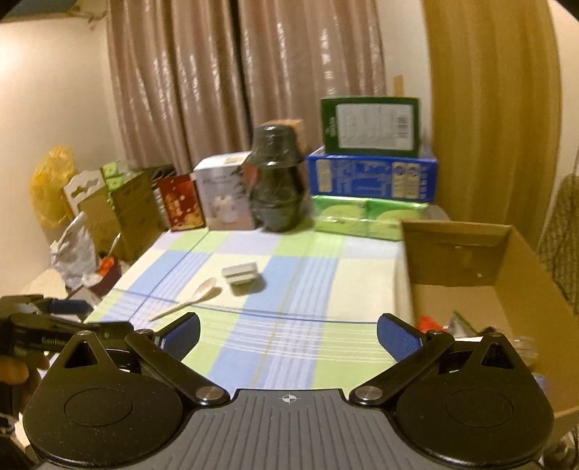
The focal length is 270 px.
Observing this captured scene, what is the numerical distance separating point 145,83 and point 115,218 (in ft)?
3.451

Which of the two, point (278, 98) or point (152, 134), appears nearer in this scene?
point (278, 98)

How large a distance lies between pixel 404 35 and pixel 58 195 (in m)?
1.822

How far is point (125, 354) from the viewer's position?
72 mm

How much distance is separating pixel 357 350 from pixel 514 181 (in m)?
0.749

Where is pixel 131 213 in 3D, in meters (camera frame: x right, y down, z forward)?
(-0.797, -0.182, 1.207)

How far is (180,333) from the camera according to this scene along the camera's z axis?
0.100m

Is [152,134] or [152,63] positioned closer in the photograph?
[152,63]

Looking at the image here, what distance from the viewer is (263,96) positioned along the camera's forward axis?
139.7 cm

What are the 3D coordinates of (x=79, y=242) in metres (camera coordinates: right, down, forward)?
(-0.969, -0.033, 0.984)

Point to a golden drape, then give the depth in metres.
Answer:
(492, 109), 0.519 metres

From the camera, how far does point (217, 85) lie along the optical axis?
52.98 inches

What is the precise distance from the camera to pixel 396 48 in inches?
32.05

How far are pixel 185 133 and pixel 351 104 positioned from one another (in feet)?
4.640

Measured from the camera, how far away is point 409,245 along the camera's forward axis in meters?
0.413

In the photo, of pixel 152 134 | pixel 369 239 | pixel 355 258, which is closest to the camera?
pixel 355 258

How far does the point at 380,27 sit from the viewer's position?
0.997 meters

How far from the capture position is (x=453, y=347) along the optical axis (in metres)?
0.076
